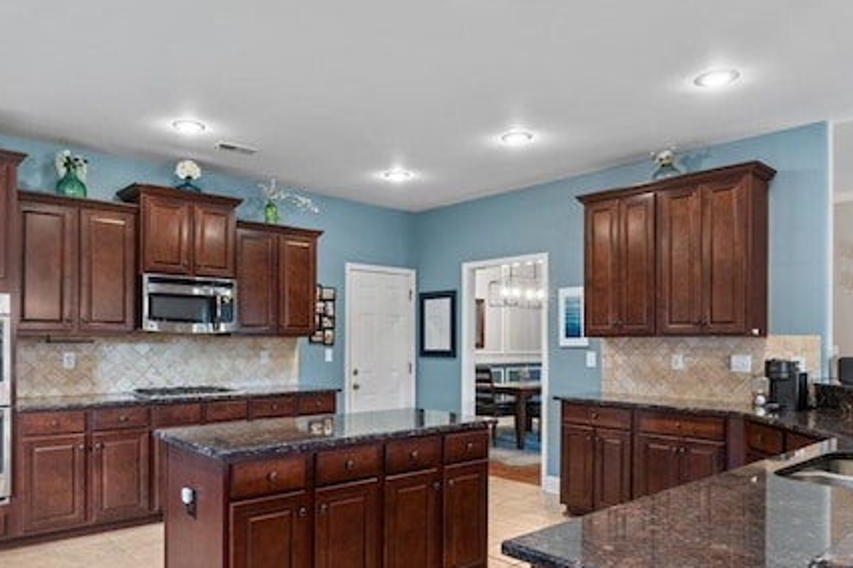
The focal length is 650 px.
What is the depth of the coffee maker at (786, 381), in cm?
387.1
